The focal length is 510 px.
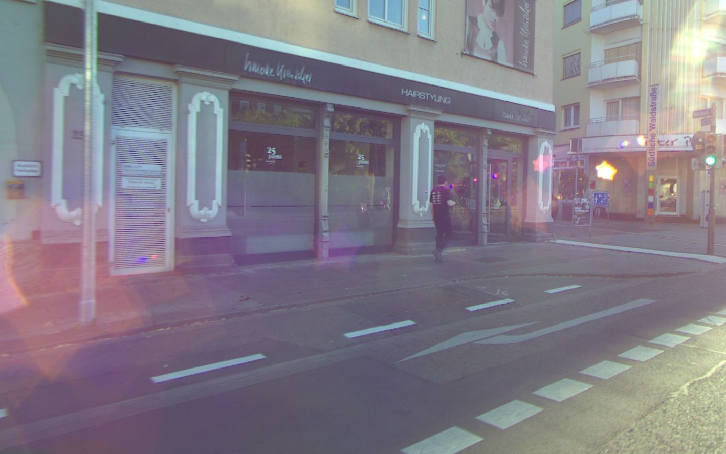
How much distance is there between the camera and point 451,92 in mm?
11848

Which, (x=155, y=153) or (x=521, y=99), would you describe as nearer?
(x=155, y=153)

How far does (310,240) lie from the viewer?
33.9 ft

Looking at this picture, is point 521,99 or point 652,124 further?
point 652,124

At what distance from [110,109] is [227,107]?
1775 millimetres

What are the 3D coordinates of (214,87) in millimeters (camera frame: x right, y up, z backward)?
(-2468, 2239, -8525)

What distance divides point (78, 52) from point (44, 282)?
10.0 ft

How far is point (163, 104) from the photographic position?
8284mm

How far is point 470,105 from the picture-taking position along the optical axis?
482 inches

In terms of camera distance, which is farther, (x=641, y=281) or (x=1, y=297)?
(x=641, y=281)

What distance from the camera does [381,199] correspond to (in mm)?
11316

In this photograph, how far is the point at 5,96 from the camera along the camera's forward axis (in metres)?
6.97

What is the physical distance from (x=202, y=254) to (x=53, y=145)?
2576 millimetres

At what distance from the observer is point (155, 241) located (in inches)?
330

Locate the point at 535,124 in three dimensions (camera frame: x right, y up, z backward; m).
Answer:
(4.96, 2.82, -14.12)

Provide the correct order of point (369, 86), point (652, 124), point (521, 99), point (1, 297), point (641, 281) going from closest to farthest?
point (1, 297)
point (641, 281)
point (369, 86)
point (521, 99)
point (652, 124)

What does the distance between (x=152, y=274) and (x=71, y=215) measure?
4.75 ft

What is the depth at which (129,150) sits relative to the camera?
807cm

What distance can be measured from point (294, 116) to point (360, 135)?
189cm

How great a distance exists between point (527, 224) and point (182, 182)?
9.94 meters

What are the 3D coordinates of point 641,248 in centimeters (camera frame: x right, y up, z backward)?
(747, -57, -1315)

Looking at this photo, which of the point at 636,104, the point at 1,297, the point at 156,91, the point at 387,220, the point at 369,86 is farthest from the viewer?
the point at 636,104

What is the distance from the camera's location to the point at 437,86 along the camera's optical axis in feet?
37.7
